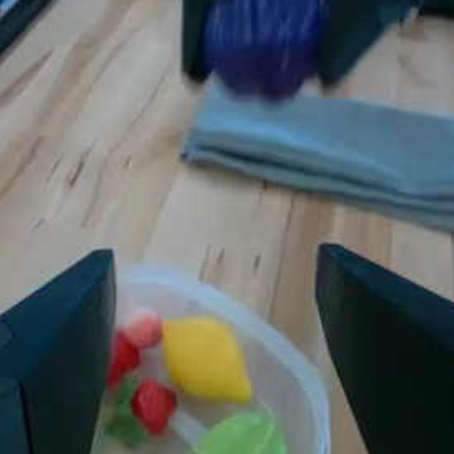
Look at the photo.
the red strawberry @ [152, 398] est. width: 2.2 cm
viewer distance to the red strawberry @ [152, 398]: 29.2 cm
